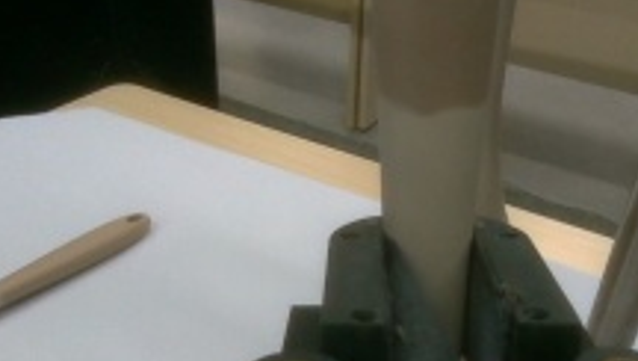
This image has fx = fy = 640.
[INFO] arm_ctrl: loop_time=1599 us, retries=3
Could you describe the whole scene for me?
A pale upright column rises from a dark green gripper part in front of a white surface with a light wooden edge. A light brown handle lies on the white surface to the left, partly out of view. Behind it are a black area at the upper left and a blurry grey and tan background.

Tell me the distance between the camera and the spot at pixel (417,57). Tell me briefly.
Depth: 7.3 centimeters.

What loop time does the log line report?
The log line reports a loop time of 1599 us.

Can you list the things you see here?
I can see a light brown handle, a white surface with a pale wooden edge, a dark green gripper part with screw holes, a pale upright column, and a black object in the background.

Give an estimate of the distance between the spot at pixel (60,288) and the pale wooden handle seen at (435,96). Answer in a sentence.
It comes to 41.3 centimeters.

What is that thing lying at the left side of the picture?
A light brown handle with a hole near its end

